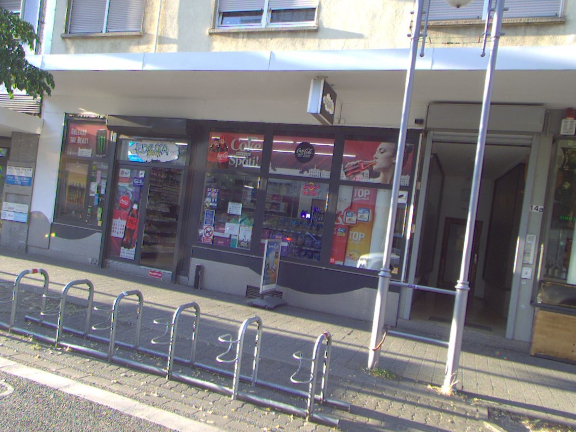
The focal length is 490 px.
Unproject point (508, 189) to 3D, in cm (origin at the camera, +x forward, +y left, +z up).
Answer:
(1137, -496, 58)

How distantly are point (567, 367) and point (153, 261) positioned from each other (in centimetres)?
866

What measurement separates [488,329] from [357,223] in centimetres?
280

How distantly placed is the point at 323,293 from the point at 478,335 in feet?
8.51

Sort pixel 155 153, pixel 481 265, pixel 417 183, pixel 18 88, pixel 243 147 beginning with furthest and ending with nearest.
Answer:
pixel 481 265, pixel 155 153, pixel 243 147, pixel 417 183, pixel 18 88

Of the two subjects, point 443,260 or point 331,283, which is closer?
point 331,283

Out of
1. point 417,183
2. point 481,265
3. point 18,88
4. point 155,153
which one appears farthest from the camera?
point 481,265

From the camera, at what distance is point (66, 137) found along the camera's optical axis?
11112 mm

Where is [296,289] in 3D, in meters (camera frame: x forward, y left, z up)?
(8.97, -0.16, -1.31)

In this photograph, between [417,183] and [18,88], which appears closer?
[18,88]

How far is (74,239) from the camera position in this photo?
10.8 meters

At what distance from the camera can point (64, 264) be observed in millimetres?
10467

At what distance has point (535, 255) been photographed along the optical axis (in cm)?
774

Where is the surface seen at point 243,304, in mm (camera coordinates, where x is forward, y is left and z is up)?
(8623, 813, -1521)

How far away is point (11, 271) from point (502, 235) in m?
10.3

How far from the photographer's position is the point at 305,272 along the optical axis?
8945 millimetres

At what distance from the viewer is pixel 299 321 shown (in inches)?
312

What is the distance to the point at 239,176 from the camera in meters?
9.49

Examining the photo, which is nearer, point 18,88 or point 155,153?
point 18,88

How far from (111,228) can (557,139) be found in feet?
28.2

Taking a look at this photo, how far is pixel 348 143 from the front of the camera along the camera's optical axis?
28.8 ft

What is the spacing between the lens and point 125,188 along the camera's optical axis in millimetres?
10515

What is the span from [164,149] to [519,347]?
740 cm
